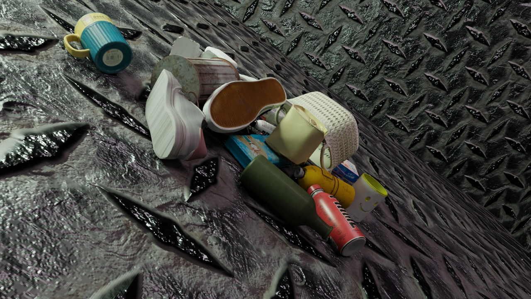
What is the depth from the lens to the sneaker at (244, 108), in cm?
90.4
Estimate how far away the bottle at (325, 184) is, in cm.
95.5
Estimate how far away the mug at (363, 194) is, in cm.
101.2
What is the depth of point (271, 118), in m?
1.210
